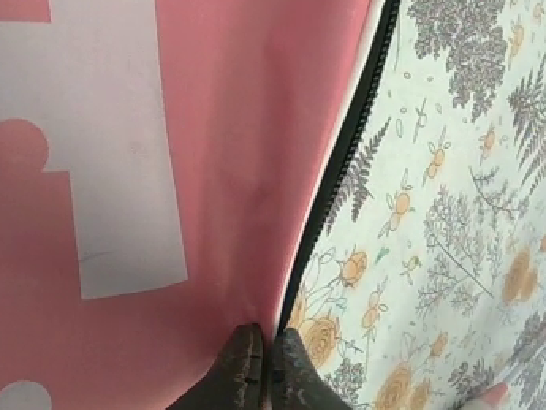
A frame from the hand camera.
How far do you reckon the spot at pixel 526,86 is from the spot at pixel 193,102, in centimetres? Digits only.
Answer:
29.6
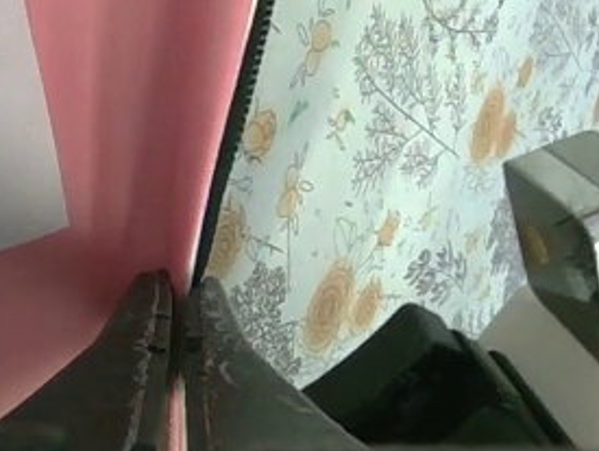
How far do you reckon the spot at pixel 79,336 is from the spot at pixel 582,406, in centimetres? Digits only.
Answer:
11.9
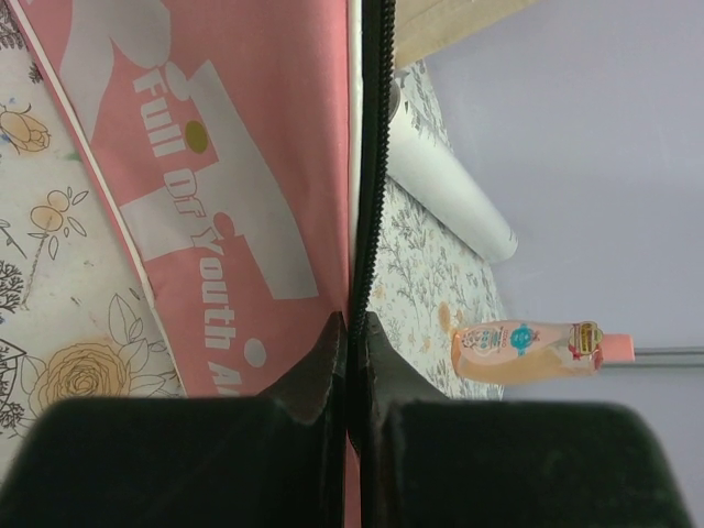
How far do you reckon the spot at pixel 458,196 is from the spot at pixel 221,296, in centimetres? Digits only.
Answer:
37.1
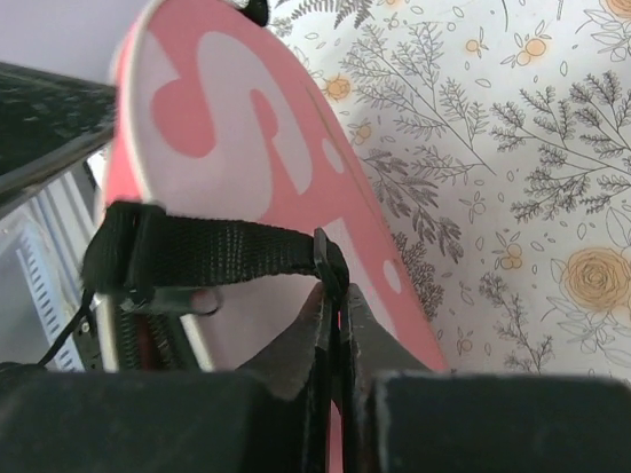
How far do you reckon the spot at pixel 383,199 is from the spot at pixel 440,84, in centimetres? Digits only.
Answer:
9.4
